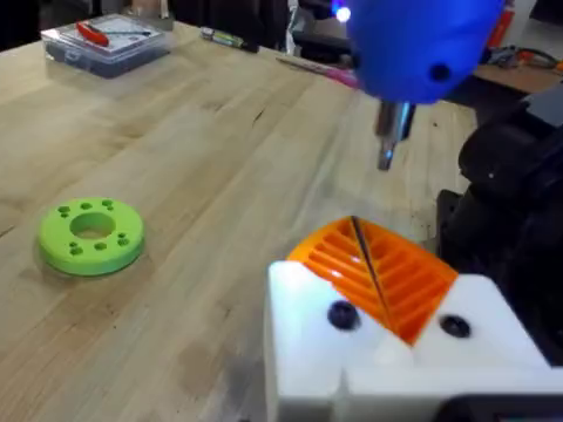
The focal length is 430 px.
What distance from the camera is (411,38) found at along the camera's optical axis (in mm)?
127

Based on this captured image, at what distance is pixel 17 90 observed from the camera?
57.1 centimetres

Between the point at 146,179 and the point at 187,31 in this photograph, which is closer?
the point at 146,179

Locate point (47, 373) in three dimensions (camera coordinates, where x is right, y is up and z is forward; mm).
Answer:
(-158, -110, 276)

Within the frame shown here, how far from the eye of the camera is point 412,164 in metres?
0.65

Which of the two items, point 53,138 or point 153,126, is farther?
point 153,126

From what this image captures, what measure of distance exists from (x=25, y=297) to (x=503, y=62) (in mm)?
2105

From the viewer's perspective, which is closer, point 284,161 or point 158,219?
point 158,219

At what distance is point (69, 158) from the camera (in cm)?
47.2

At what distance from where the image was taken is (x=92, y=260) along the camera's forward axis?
33.9 cm

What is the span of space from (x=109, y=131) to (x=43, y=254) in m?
0.23

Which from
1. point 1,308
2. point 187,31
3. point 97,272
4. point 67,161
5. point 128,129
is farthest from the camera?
point 187,31

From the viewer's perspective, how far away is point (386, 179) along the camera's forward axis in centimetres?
59.3

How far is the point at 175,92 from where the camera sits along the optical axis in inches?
26.59

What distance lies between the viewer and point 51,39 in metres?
0.66

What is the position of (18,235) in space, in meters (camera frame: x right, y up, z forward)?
(-0.236, -0.022, 0.366)

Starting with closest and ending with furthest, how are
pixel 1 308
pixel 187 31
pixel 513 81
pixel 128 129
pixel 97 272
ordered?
pixel 1 308, pixel 97 272, pixel 128 129, pixel 187 31, pixel 513 81

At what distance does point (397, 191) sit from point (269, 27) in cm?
127.2

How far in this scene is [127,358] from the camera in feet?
0.98

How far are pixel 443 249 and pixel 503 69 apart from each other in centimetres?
177.8

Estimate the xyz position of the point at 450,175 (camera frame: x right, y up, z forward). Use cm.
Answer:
(24.5, 5.2, 64.3)

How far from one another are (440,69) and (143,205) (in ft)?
1.19

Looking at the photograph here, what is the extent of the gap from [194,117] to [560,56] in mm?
2022
